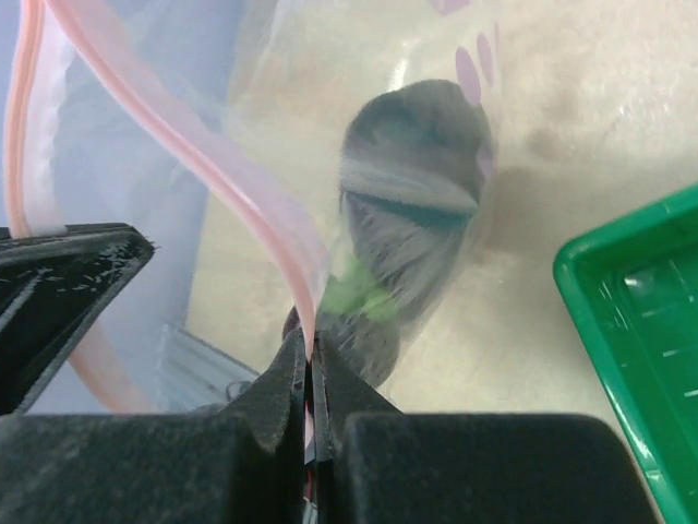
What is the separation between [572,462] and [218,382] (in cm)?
58.1

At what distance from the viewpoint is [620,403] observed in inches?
9.90

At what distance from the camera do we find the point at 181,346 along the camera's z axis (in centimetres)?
63.4

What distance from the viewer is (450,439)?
0.034 meters

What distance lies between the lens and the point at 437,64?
16.52 inches

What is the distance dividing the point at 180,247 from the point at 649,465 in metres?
0.576

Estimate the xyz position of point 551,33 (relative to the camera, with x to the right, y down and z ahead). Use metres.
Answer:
(0.148, -0.167, 0.357)

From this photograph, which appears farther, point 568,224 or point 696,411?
point 568,224

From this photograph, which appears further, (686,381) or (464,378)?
(464,378)

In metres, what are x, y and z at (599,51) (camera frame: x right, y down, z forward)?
(0.170, -0.143, 0.335)

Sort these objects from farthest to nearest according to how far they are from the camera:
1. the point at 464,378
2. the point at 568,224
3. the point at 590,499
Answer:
the point at 464,378 > the point at 568,224 > the point at 590,499

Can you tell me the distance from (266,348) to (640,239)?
0.377 meters

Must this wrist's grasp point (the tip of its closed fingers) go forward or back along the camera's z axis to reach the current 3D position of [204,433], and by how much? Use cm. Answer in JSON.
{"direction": "back", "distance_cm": 11.4}

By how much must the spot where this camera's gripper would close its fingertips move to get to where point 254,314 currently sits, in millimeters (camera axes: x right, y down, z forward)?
(-98, 33, 398)

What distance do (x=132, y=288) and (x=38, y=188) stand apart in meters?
0.505

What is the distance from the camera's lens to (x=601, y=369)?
25.9 cm

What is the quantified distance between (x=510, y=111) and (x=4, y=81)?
496mm

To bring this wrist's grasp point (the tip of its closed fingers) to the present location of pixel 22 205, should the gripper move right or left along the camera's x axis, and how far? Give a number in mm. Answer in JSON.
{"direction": "left", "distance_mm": 94}

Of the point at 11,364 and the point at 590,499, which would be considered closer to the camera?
the point at 590,499

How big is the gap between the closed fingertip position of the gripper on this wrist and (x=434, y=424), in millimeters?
115

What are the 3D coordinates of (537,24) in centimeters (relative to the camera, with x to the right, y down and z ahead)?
(14.0, -17.8, 36.5)

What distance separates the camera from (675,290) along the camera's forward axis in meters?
0.293

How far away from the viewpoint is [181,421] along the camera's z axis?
0.034 metres

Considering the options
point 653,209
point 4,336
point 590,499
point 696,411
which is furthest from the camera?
point 696,411

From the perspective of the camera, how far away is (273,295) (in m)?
0.528

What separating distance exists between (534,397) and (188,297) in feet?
1.535

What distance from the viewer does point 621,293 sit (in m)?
0.310
